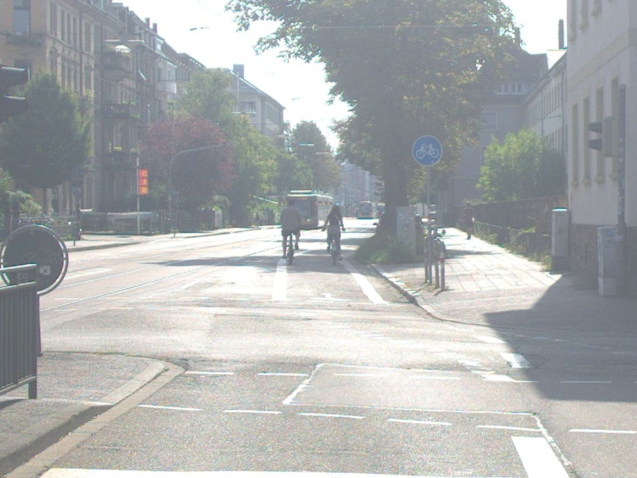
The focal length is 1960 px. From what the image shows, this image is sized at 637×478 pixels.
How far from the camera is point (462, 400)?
1630 centimetres

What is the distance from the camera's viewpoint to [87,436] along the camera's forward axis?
13.4 meters

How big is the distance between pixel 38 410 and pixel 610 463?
4.13 meters

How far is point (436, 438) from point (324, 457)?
153cm

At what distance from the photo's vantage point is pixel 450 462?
12.4 metres

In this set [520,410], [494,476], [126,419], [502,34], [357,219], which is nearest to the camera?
[494,476]

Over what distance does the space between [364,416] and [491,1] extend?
46.2 metres

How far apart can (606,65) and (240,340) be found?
1589 centimetres

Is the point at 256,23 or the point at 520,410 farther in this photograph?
the point at 256,23

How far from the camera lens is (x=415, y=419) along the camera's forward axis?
48.9 ft

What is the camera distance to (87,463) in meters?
11.8

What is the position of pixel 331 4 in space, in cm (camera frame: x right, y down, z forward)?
(45, -780, 6574)

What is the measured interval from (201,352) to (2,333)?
24.0 feet

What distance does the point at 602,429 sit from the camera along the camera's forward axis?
14.5 metres

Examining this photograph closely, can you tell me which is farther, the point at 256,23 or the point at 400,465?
the point at 256,23

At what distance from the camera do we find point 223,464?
12122 mm

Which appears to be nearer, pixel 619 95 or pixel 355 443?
pixel 355 443

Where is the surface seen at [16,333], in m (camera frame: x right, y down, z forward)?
(-2.07, 0.64, 13.57)

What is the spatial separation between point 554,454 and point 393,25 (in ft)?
154

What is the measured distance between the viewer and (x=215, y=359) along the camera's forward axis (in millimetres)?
19664

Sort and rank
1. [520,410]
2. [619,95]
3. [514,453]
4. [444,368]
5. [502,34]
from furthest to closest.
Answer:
[502,34] → [619,95] → [444,368] → [520,410] → [514,453]

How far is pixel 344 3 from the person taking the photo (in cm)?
6076

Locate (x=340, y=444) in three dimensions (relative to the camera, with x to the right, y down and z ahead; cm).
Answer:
(15, 136, 1315)
